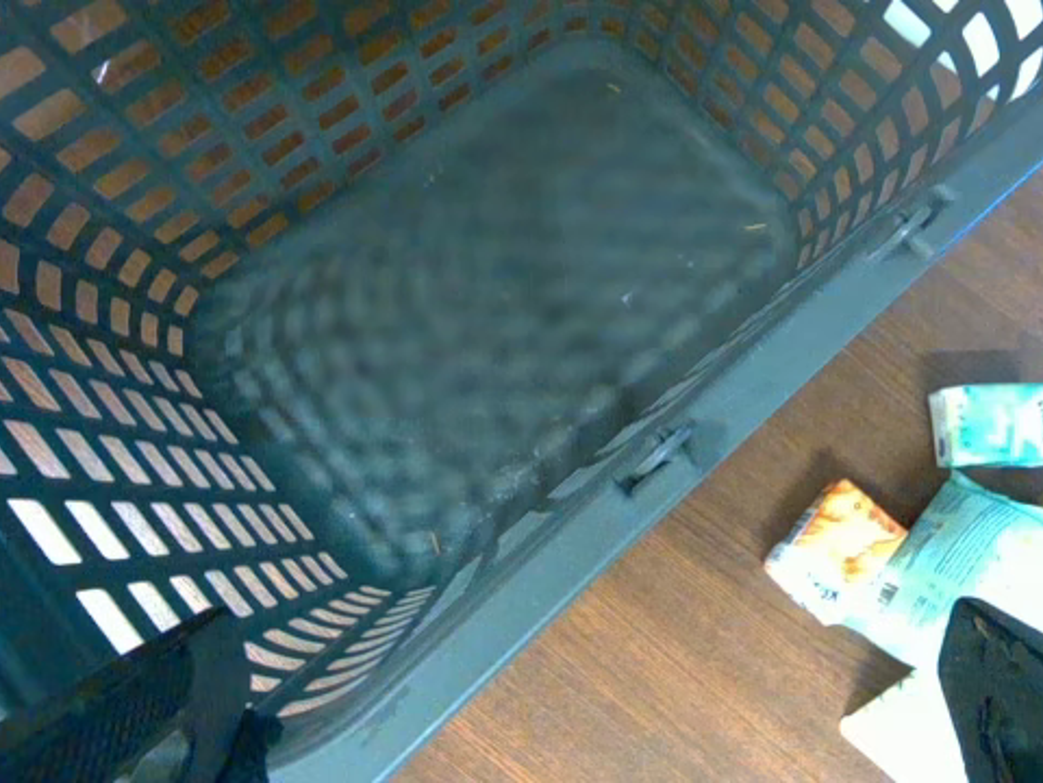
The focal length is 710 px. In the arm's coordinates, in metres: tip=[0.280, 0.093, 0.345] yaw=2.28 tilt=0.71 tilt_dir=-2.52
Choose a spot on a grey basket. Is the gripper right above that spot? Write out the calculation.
Grey basket: pixel (383, 272)
Spot straight below the gripper: (573, 612)
Error right in the image ~ -0.107 m
Error up in the image ~ 0.179 m
Image right, in the arm's axes = (cos(yaw), sin(yaw)) = (cos(2.28), sin(2.28)) = (-0.651, 0.759)
Image up, in the arm's axes = (-sin(yaw), cos(yaw)) = (-0.759, -0.651)
Move = error right * image right + error up * image up = -0.107 * (-0.651, 0.759) + 0.179 * (-0.759, -0.651) = (-0.066, -0.198) m
Goal = tip + move = (0.280, 0.093) + (-0.066, -0.198) = (0.214, -0.105) m
Distance to move = sqrt((-0.066)**2 + (-0.198)**2) = 0.209 m
Lined up (within 0.02 m)? 0.209 >= 0.02, so no
